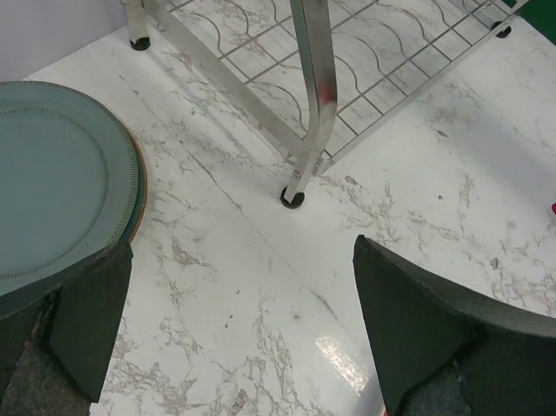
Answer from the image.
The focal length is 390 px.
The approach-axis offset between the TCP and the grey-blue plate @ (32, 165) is 17.6 centimetres.
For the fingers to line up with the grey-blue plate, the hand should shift 19.8 centimetres to the left.
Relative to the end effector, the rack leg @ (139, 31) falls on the left.
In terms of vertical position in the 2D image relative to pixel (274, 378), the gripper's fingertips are further up.
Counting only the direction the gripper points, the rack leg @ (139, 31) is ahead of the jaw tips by 34.9 centimetres.
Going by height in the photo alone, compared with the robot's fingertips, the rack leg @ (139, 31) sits higher.
